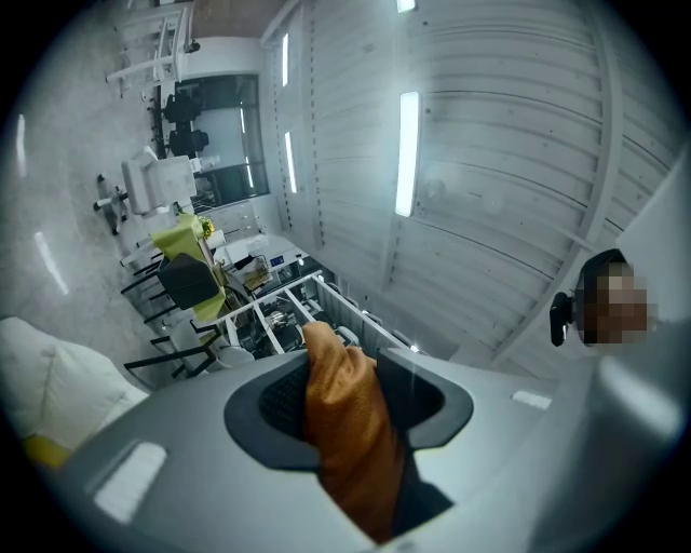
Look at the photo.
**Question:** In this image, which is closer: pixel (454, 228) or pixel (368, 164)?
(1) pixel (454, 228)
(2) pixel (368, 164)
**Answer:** (1) pixel (454, 228)

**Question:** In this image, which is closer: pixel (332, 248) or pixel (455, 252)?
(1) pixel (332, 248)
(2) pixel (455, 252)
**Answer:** (2) pixel (455, 252)

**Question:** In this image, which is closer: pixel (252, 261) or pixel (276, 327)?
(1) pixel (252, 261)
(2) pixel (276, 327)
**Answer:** (2) pixel (276, 327)

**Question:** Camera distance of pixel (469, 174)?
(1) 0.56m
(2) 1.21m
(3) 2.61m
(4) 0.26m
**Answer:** (2) 1.21m

